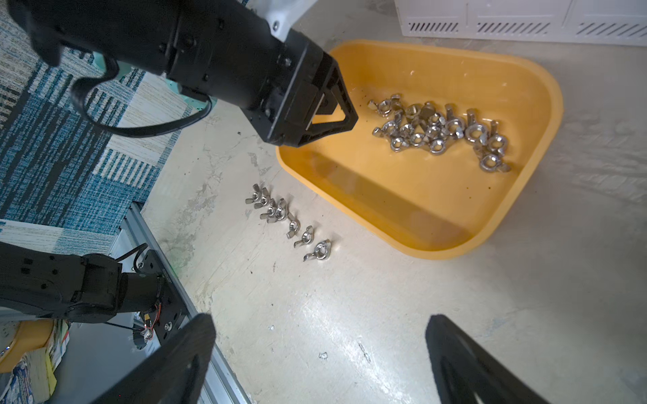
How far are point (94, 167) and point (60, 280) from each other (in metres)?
0.364

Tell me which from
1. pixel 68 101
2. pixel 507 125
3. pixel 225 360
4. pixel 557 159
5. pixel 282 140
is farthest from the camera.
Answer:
pixel 68 101

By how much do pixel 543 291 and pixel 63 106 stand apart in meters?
0.829

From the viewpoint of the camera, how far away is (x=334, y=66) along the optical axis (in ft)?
0.528

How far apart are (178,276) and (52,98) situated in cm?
44.3

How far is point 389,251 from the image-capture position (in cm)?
25.0

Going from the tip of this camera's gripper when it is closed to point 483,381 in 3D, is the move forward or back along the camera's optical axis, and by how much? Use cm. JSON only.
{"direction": "back", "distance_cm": 3.0}

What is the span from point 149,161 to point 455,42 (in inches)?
29.03

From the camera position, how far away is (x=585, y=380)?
0.519 feet

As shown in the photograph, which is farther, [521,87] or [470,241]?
[521,87]

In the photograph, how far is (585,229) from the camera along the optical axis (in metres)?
0.177

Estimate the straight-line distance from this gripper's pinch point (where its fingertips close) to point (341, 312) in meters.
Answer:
0.179

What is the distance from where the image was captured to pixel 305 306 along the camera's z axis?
0.284 meters

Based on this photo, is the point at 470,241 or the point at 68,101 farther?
the point at 68,101

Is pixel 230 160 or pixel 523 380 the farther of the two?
pixel 230 160

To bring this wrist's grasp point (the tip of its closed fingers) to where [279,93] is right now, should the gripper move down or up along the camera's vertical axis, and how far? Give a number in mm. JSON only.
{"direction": "up", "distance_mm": 118}

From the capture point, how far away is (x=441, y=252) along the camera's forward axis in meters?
0.165

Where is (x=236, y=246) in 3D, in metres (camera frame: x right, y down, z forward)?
(-0.136, 0.073, 0.376)

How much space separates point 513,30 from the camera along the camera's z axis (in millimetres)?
232

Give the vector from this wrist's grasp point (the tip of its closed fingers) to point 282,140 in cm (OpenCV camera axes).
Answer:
(-2.8, -9.1, 7.4)

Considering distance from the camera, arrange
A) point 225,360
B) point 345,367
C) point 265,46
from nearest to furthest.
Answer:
1. point 265,46
2. point 345,367
3. point 225,360

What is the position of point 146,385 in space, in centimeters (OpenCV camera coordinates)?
(-4.7, 4.7, 6.1)

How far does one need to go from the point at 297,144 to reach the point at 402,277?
165mm

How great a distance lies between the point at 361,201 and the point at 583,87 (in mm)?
219

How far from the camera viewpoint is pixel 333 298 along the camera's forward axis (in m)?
0.268

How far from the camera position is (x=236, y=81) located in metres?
0.145

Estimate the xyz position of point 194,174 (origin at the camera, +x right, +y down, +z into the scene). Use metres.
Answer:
(-0.279, -0.053, 0.511)
